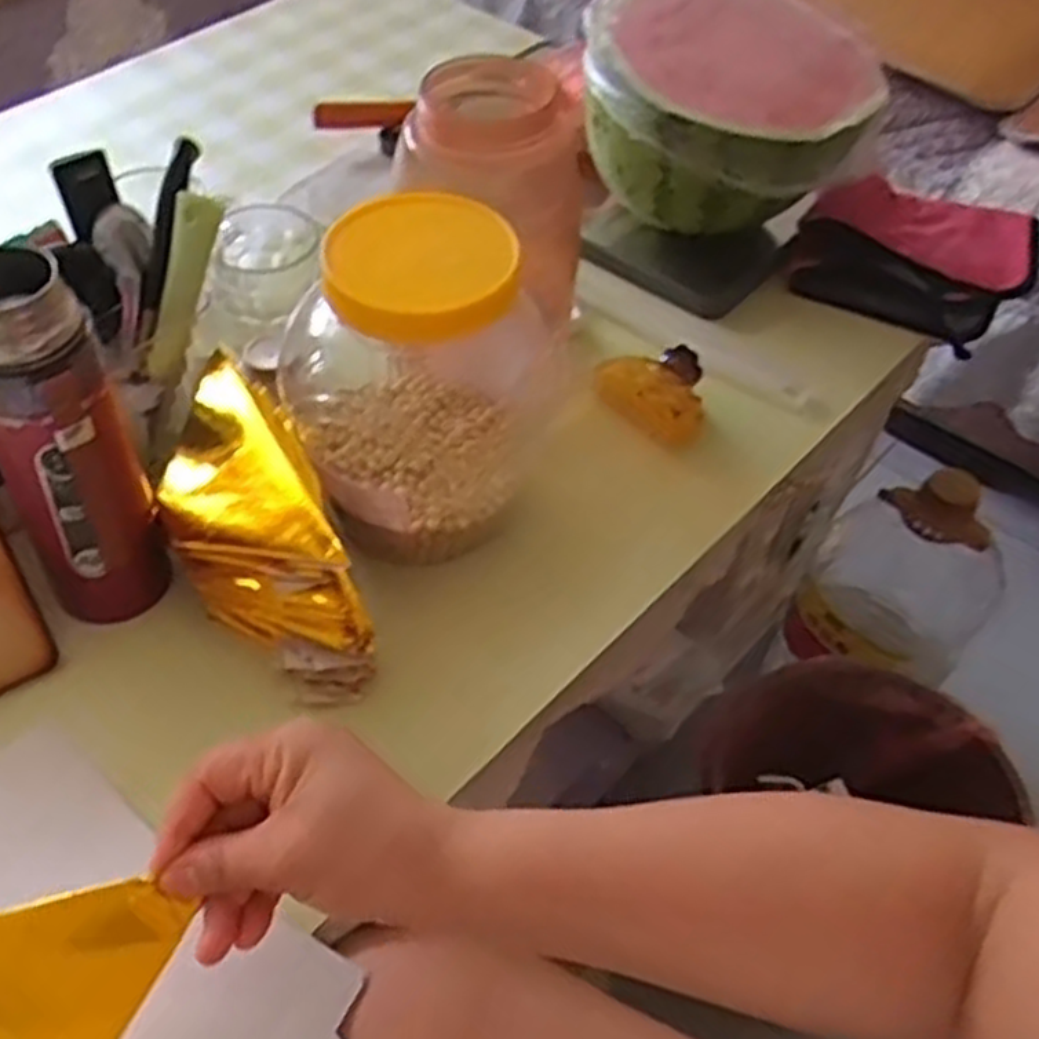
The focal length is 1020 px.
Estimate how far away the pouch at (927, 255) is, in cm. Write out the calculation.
Endpoints: (808, 210), (1024, 294)
Physical size ≈ 17.5 cm
Size in the image = sqrt((1024 - 808)^2 + (294 - 210)^2) = 232 px
Depth = focal length * physical size / size in the image = 1020 * 17.5 / 232 = 76.9 cm
